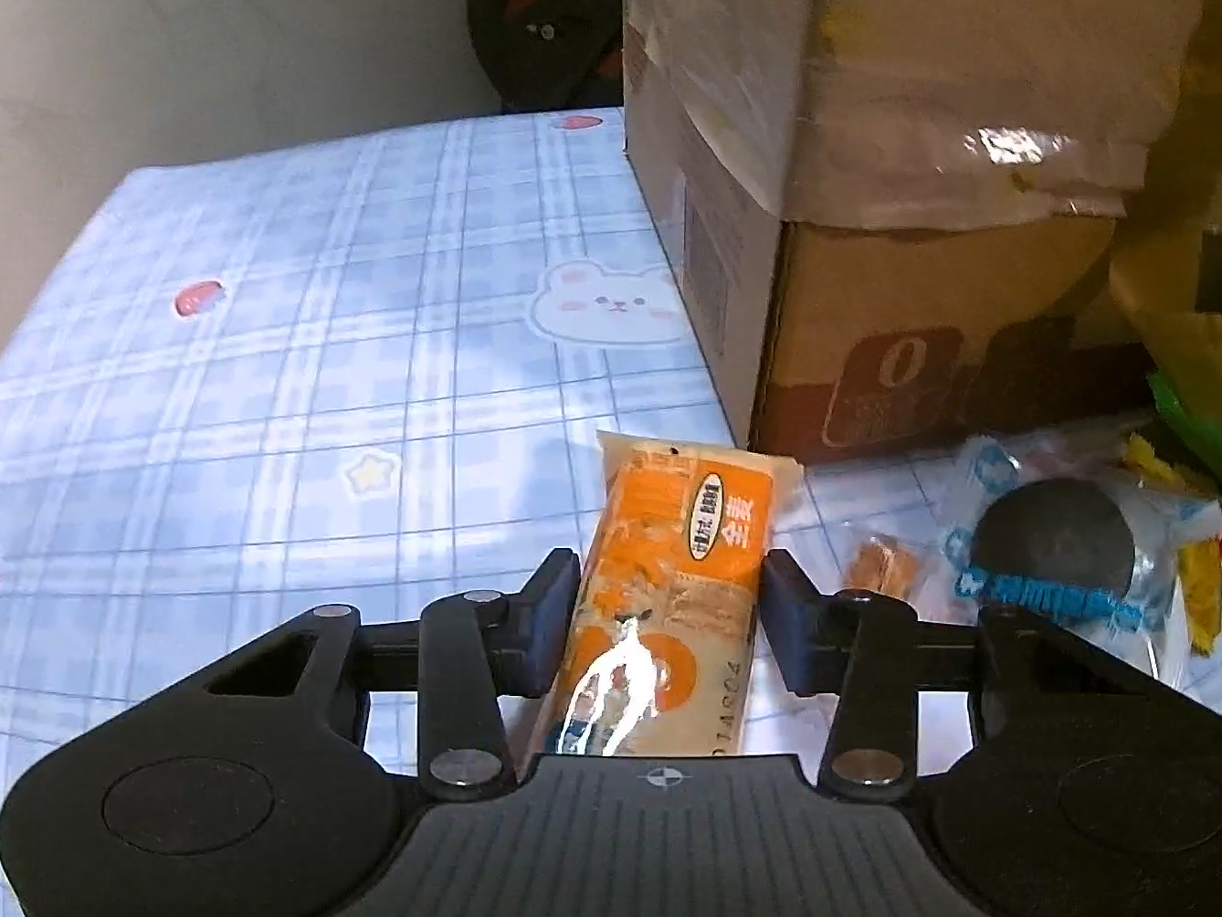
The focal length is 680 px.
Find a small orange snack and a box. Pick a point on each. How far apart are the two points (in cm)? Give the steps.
Small orange snack: pixel (658, 658), depth: about 12.1 cm
Box: pixel (997, 89), depth: about 11.8 cm
Difference across the image: about 13.2 cm
Depth difference = 12.1 - 11.8 = 0.3 cm
Straight-line distance = sqrt(difference across the image^2 + depth difference^2) = sqrt(13.2^2 + 0.3^2) = 13.2 cm
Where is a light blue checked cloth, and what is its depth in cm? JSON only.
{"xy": [292, 382], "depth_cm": 22.3}
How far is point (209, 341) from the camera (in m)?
0.237
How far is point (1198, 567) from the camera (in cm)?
16.6
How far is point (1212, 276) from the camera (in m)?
0.156
